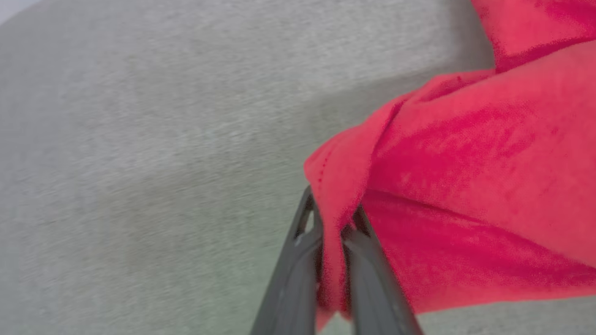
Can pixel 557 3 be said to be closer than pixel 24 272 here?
Yes

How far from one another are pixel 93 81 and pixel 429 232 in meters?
0.242

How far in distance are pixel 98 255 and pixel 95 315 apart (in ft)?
0.115

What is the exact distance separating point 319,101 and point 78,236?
0.175 m

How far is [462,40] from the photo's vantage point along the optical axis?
16.6 centimetres

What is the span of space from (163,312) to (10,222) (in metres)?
0.137

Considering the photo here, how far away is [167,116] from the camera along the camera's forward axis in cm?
19.9

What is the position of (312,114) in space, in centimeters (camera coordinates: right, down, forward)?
(0.9, -3.2, 17.8)

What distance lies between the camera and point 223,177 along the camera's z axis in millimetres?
183

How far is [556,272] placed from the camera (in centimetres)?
13.0

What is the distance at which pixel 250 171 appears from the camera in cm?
17.9

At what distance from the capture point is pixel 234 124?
187 millimetres

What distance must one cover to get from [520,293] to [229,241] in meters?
0.149

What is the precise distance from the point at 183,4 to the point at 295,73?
4.08 inches

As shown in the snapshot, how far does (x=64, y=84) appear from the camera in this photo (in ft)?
0.750

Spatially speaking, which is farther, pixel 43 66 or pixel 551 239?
pixel 43 66

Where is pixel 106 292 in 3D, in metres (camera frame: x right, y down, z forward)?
(-0.114, 0.075, 0.194)

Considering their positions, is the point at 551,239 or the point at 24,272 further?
the point at 24,272

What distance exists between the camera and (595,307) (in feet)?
0.411

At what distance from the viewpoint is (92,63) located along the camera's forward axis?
22.5 cm

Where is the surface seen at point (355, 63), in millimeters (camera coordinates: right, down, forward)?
(35, -64, 178)
